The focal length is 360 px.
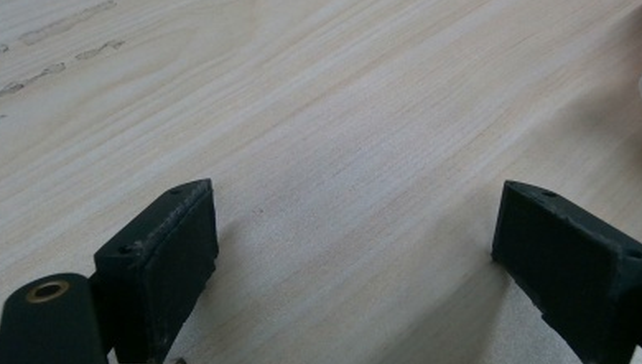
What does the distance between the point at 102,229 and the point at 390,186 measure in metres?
0.091

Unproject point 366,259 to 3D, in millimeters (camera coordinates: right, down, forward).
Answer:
(13, 23, 105)

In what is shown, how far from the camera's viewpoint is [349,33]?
0.484 ft

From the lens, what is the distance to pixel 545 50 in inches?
5.61

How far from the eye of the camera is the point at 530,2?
0.156 meters

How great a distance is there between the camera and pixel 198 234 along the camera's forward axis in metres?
0.082

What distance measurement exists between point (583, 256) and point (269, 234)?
3.06 inches

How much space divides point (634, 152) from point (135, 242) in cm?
15.3

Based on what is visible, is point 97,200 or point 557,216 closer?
point 557,216

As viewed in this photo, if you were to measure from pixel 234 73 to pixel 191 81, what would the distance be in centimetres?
1.6

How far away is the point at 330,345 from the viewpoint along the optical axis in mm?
95

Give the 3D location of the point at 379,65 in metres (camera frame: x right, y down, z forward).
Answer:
(0.023, -0.046, 0.139)

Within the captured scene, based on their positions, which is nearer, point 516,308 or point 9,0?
point 516,308

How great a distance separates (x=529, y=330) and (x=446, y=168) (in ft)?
0.170

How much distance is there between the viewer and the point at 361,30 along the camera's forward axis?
14.8 cm

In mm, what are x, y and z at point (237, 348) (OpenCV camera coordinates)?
(-22, 44, 95)

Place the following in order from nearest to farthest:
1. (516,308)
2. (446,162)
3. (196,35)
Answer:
(516,308) → (446,162) → (196,35)

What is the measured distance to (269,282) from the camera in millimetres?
103

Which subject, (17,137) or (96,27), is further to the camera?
(96,27)

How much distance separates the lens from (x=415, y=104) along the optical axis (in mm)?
130

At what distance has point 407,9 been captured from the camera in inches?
6.07

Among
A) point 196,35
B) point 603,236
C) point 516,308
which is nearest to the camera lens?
point 603,236

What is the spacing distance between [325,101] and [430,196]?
0.051 metres
